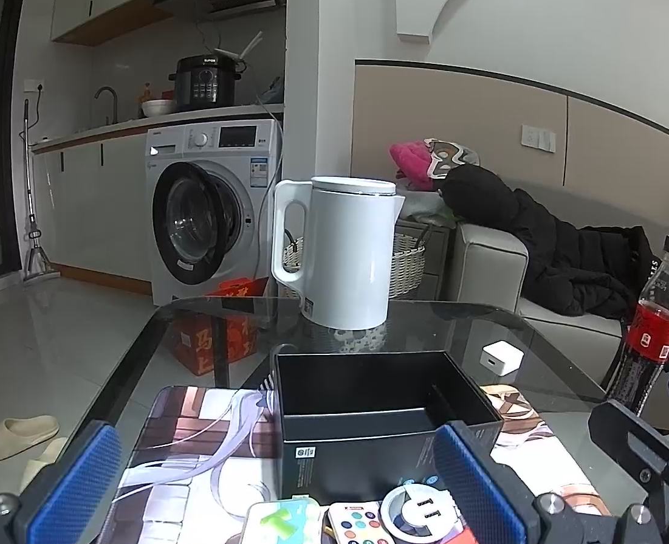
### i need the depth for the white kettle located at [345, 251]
Approx. 54.8 centimetres.

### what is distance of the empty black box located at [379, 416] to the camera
Approx. 36.3 centimetres.

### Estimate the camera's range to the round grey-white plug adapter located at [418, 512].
Approx. 23.0 centimetres.

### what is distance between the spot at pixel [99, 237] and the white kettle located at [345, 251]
Approx. 178.3 centimetres.

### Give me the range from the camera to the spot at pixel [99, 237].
Approx. 176.3 centimetres.

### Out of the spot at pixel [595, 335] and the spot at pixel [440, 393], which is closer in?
The spot at pixel [440, 393].

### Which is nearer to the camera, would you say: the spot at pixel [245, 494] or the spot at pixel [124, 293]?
The spot at pixel [245, 494].

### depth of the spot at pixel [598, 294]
Approx. 98.6 centimetres.

